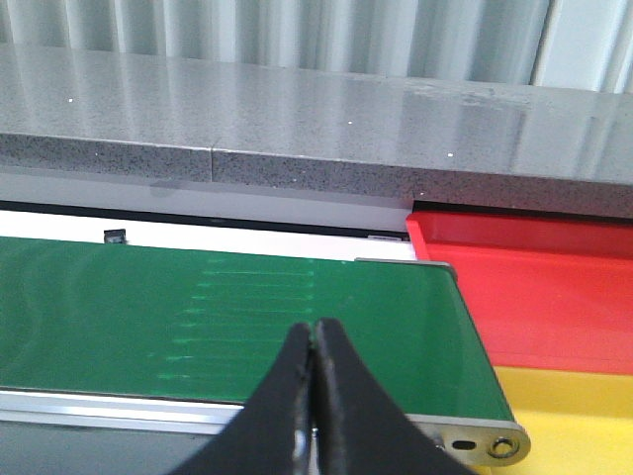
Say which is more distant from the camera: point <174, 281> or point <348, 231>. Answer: Point <348, 231>
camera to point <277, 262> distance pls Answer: 36.6 cm
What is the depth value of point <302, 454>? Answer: 6.7 cm
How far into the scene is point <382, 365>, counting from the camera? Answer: 27.4 cm
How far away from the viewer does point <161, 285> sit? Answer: 33.1 cm
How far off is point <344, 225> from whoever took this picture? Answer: 56.2 cm
